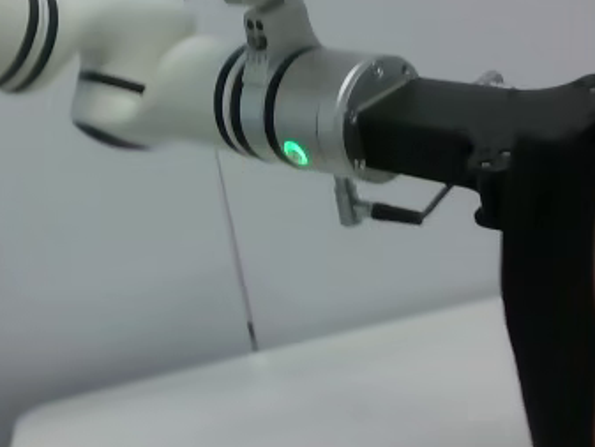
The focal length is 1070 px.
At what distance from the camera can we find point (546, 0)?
83.9 cm

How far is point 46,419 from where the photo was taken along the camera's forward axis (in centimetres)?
80.0

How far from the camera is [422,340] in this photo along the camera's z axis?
0.818 m

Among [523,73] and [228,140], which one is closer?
[228,140]

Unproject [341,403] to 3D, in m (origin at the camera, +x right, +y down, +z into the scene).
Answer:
(0.029, 0.120, 0.731)

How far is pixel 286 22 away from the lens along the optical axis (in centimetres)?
50.5

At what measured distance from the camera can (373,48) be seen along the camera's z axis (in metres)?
0.824

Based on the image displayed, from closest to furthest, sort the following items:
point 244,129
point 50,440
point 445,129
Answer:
point 445,129
point 244,129
point 50,440

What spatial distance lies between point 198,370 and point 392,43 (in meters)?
0.296

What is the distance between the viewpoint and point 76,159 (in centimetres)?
80.7

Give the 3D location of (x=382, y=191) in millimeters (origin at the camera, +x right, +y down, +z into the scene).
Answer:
(67, -25, 850)

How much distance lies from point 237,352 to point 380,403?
0.172 m

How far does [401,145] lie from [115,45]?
7.56 inches

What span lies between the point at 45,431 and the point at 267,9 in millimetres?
411

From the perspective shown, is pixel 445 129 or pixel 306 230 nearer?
pixel 445 129

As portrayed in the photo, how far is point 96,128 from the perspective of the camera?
604 mm

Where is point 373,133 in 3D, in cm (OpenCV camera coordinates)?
(3.4, -4.0, 47.6)

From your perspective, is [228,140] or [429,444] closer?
[228,140]

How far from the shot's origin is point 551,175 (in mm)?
287

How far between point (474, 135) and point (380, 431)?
0.291 meters

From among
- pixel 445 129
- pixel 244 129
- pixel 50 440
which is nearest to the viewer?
pixel 445 129

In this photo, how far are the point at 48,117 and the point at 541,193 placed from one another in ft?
1.879

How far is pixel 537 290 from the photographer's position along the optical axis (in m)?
0.298
